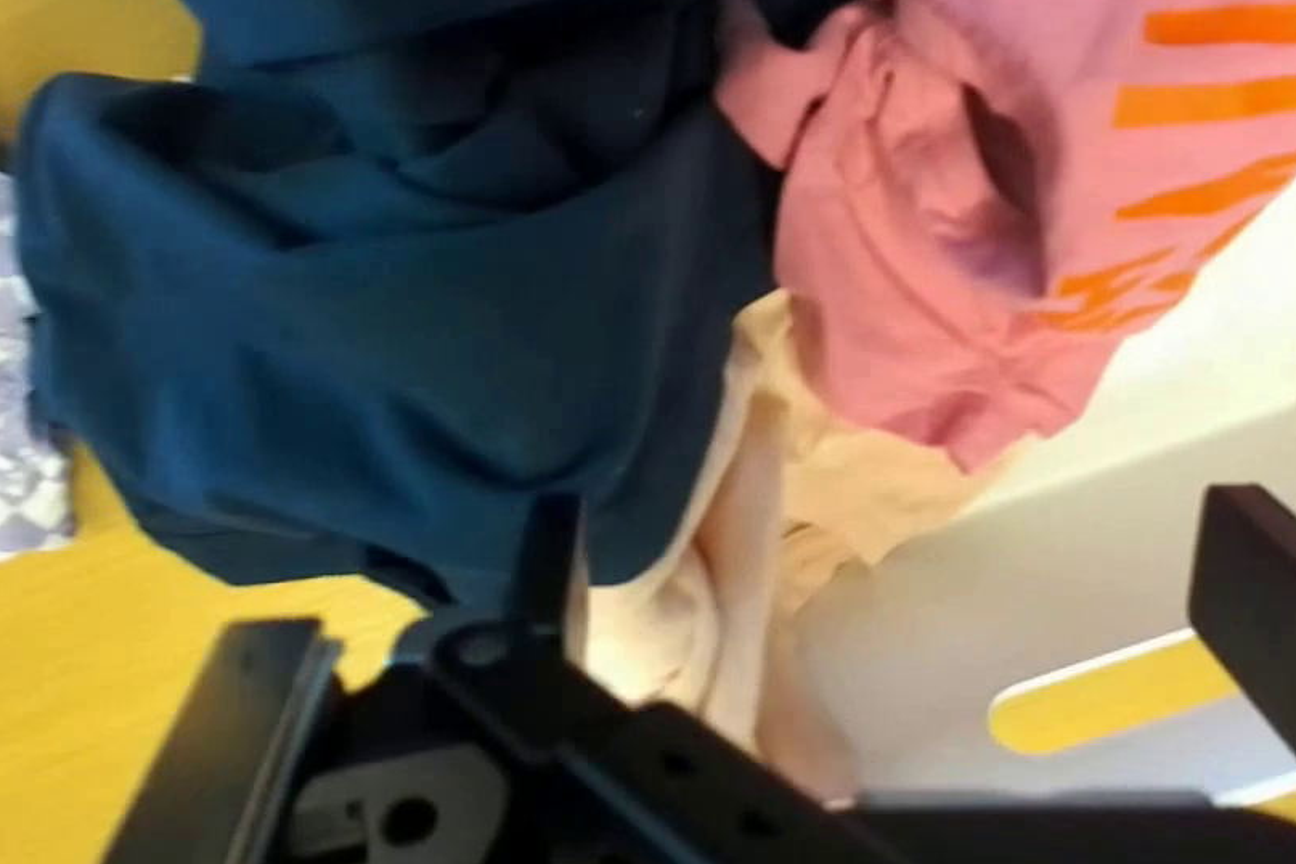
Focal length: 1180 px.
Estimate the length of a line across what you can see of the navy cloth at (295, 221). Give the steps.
Physical span ≈ 18.5 cm
Edge pixels: (20, 221), (770, 221)
Span in the image = 770 - 20 = 750 px
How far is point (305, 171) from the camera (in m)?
0.248
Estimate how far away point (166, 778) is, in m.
0.093
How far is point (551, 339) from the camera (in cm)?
24.1
